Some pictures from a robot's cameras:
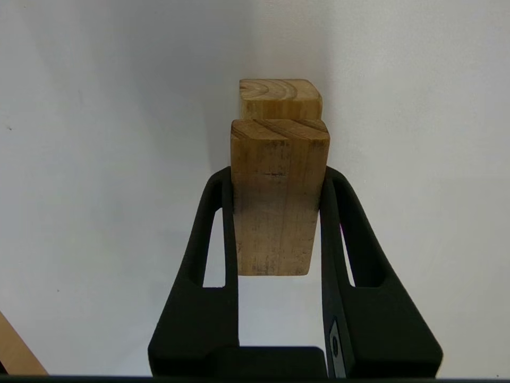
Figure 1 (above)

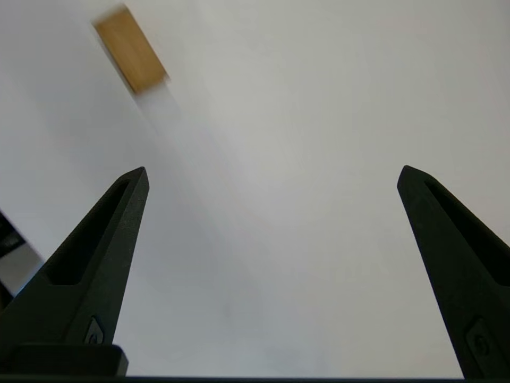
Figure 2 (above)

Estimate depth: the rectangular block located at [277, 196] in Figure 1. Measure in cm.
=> 12.0 centimeters.
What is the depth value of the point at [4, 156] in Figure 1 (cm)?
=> 14.8 centimeters.
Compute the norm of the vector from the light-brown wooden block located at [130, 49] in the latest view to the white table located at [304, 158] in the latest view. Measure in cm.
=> 23.1 centimeters.
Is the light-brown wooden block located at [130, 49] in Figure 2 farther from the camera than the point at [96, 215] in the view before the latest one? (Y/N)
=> Y.
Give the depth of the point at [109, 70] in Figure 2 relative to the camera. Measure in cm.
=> 35.7 centimeters.
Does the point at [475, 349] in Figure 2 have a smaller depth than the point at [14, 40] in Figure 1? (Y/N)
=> Y.
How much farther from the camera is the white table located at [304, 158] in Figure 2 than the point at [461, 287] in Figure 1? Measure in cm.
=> 21.4 centimeters.
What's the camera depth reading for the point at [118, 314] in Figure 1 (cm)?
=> 20.4 centimeters.
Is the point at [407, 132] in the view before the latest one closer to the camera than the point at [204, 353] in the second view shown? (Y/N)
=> Y.
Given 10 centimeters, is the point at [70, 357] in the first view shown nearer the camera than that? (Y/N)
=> N.
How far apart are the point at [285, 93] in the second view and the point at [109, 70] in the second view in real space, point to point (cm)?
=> 19.6 centimeters.
